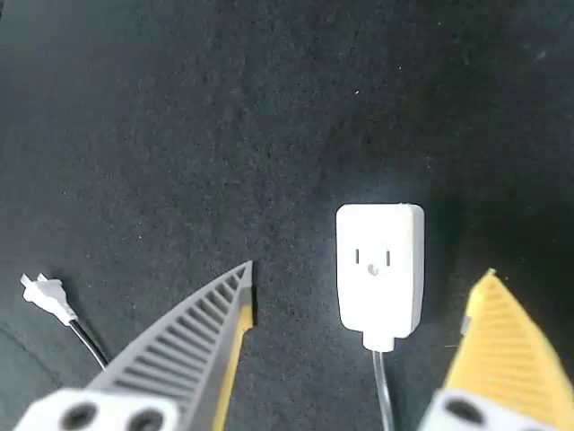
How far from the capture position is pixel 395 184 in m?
0.178

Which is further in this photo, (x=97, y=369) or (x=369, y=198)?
(x=97, y=369)

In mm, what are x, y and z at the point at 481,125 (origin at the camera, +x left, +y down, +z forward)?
(-81, -34, 163)

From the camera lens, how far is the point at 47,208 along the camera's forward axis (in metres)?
0.323

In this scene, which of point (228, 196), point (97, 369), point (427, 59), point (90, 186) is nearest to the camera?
point (427, 59)

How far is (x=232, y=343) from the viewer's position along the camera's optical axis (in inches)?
4.07

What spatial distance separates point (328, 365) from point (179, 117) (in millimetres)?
168

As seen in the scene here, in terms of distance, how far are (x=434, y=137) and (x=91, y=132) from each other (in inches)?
9.59

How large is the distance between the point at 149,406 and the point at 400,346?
124mm

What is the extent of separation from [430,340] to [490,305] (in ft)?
0.203

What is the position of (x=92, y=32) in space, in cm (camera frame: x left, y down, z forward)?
(14.2, -13.6, 31.6)

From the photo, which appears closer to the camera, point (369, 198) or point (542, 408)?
point (542, 408)

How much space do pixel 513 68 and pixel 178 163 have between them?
179 millimetres

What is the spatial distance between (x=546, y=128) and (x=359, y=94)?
0.253 feet

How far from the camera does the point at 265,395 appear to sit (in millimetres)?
203

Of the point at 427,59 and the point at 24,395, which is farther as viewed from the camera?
the point at 24,395

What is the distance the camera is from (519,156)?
155 millimetres

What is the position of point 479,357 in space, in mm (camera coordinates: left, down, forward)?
(-44, 32, 90)

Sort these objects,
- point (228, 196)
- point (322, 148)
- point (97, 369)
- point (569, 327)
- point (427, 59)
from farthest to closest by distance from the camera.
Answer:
point (97, 369) → point (228, 196) → point (322, 148) → point (427, 59) → point (569, 327)

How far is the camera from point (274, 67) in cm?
21.9

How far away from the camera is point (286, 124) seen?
21.1cm

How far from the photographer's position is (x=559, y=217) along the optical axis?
0.146 metres

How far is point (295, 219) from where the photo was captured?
0.203 m
